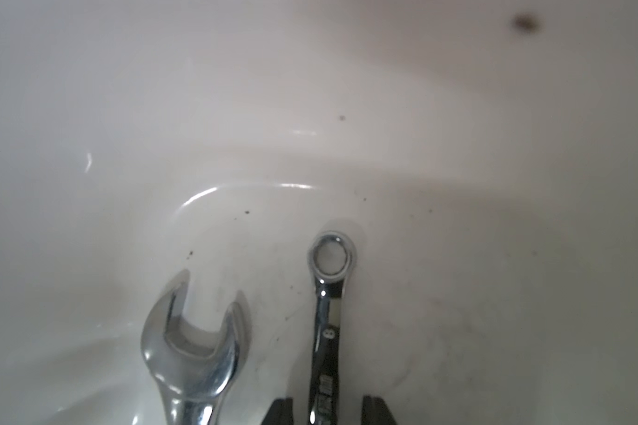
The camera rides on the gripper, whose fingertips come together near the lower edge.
- remaining fingertip advance to the larger wrench at pixel x=190, y=370: 0.8 cm
- TCP correction for the larger wrench at pixel x=190, y=370: Left 4.1 cm and up 0.9 cm
- gripper move toward the small wrench at pixel x=325, y=346: Right 0.1 cm, up 1.9 cm and forward 0.8 cm
